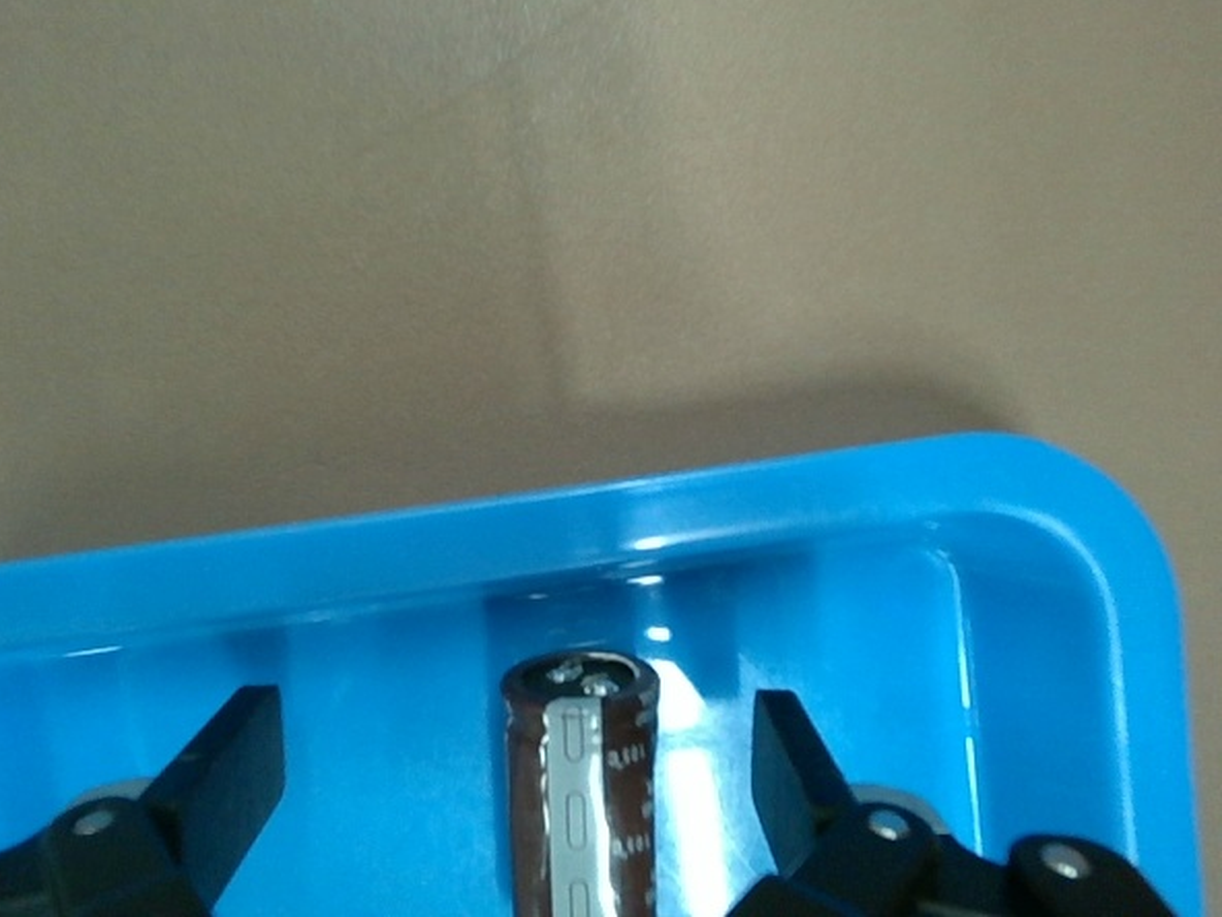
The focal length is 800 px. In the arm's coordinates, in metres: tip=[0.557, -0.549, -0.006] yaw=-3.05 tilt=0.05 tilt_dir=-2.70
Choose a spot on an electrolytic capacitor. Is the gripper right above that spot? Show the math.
Electrolytic capacitor: at (579, 781)
Going straight down, the gripper lands at: (517, 732)
Offset right in the picture ≈ 0.011 m
Offset up in the picture ≈ 0.005 m, ignoring height (the point only appears below the landing spot because of the viewpoint)
Picture right, in the arm's axes = (cos(yaw), sin(yaw)) = (cos(-3.05), sin(-3.05)) = (-0.996, -0.091)
Picture up, in the arm's axes = (-sin(yaw), cos(yaw)) = (0.091, -0.996)
Move = offset right × picture right + offset up × picture up = 0.011 × (-0.996, -0.091) + 0.005 × (0.091, -0.996) = (-0.011, -0.006) m
Target = tip + move = (0.557, -0.549) + (-0.011, -0.006) = (0.546, -0.555) m
Length of the move = √((-0.011)² + (-0.006)²) = 0.013 m
Lined up (within 0.02 m)? 0.013 < 0.02, so yes
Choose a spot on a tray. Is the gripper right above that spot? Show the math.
Tray: at (768, 504)
Going straight down, the gripper lands at: (517, 732)
Offset right in the picture ≈ 0.043 m
Offset up in the picture ≈ 0.050 m
Picture right, in the arm's axes = (cos(yaw), sin(yaw)) = (cos(-3.05), sin(-3.05)) = (-0.996, -0.091)
Picture up, in the arm's axes = (-sin(yaw), cos(yaw)) = (0.091, -0.996)
Move = offset right × picture right + offset up × picture up = 0.043 × (-0.996, -0.091) + 0.050 × (0.091, -0.996) = (-0.038, -0.054) m
Target = tip + move = (0.557, -0.549) + (-0.038, -0.054) = (0.519, -0.603) m
Length of the move = √((-0.038)² + (-0.054)²) = 0.066 m
Lined up (within 0.02 m)? 0.066 ≥ 0.02, so no
